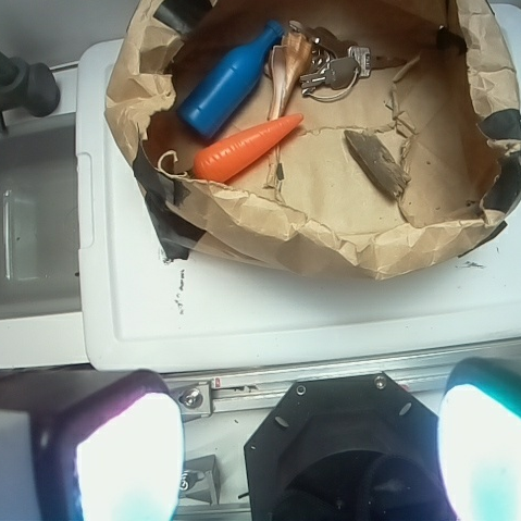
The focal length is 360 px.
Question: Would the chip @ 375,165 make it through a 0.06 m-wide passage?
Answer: yes

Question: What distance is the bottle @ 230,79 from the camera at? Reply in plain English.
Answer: It's 0.286 m away.

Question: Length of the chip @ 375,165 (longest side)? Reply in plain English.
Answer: 0.066 m.

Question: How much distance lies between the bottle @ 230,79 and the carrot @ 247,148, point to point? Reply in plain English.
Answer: Roughly 0.059 m in a straight line.

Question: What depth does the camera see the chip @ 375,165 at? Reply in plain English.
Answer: The camera is 0.288 m from the chip @ 375,165.

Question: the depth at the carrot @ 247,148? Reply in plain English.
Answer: Estimated at 0.286 m.

